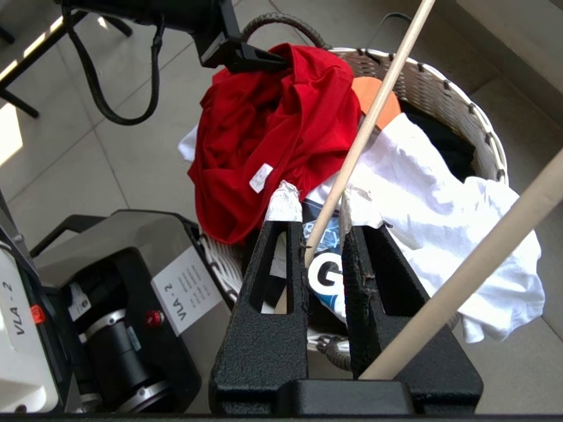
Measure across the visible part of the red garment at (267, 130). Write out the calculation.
True size: about 21.4 cm
Edge pixels: (192, 181), (353, 74)
Apparent size = sqrt((353 - 192)^2 + (181 - 74)^2) = 193 px
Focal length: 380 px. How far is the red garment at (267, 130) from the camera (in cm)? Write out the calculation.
Distance = focal length * true size / apparent size = 380 * 21.4 / 193 = 42.1 cm
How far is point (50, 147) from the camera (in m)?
1.144
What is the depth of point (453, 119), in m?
0.435
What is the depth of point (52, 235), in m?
0.768
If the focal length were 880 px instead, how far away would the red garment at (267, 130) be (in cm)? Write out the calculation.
Distance = focal length * true size / apparent size = 880 * 21.4 / 193 = 97.6 cm
